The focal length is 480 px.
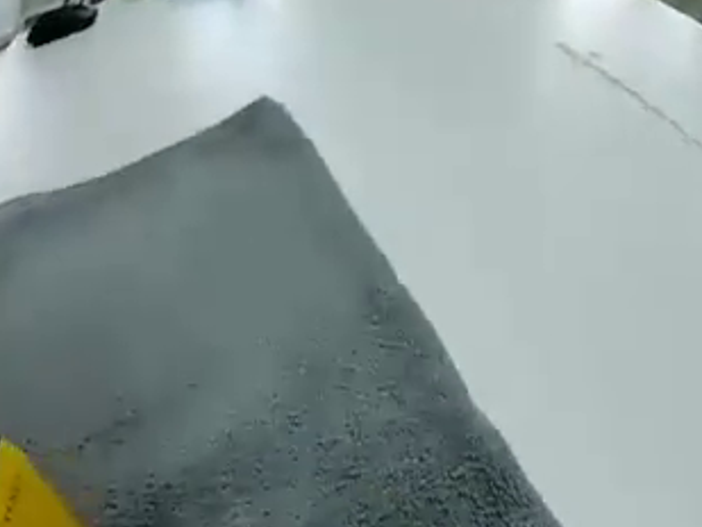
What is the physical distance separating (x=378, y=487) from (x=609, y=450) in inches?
3.25

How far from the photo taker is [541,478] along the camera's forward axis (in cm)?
13.2

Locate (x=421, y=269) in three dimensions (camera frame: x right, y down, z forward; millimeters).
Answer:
(28, 2, 193)

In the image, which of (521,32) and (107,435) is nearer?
(107,435)

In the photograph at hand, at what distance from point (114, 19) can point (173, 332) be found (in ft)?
1.732

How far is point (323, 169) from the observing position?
228 mm

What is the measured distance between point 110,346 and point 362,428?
9.4 cm

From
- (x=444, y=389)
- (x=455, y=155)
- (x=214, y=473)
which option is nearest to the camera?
(x=214, y=473)

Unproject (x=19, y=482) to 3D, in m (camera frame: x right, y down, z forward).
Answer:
(-0.078, 0.046, 0.082)

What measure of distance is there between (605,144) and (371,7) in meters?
0.290

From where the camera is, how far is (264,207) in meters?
0.206

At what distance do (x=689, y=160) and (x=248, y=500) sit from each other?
1.126 ft

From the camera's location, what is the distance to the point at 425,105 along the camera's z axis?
290 millimetres

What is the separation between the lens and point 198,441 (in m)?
0.130

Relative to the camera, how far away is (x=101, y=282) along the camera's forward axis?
0.577 feet

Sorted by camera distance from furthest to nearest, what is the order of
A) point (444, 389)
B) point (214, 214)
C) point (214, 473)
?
1. point (214, 214)
2. point (444, 389)
3. point (214, 473)

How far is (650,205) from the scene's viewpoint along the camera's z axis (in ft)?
0.764

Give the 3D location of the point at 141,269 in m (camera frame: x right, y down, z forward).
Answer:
(-0.084, 0.000, 0.181)

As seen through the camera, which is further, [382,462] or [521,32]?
[521,32]

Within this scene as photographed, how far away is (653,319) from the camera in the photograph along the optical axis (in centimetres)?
17.7

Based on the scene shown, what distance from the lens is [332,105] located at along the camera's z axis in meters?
0.289

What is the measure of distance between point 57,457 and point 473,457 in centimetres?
13.2

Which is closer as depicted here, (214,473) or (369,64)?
(214,473)
